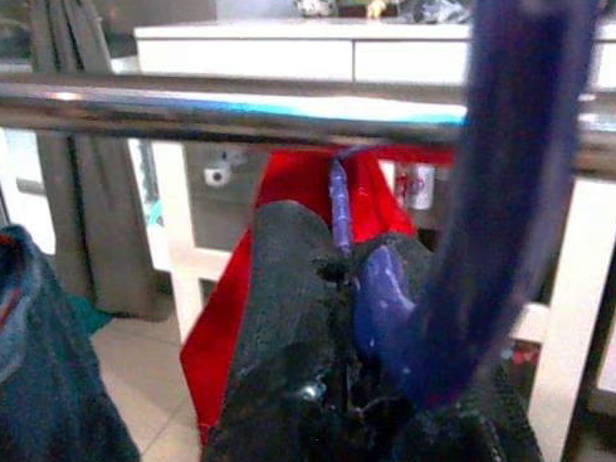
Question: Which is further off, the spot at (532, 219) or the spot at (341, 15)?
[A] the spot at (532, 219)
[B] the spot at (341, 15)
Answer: [B] the spot at (341, 15)

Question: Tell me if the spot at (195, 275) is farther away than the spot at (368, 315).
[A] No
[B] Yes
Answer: [B] Yes

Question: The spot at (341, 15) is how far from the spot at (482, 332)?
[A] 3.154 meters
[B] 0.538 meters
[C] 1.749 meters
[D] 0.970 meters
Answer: [D] 0.970 meters

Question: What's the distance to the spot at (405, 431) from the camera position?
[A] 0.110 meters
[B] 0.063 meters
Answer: [B] 0.063 meters

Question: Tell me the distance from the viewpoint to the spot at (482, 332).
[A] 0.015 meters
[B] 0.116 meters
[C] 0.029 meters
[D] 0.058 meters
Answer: [D] 0.058 meters

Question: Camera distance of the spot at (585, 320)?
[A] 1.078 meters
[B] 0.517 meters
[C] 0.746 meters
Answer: [C] 0.746 meters

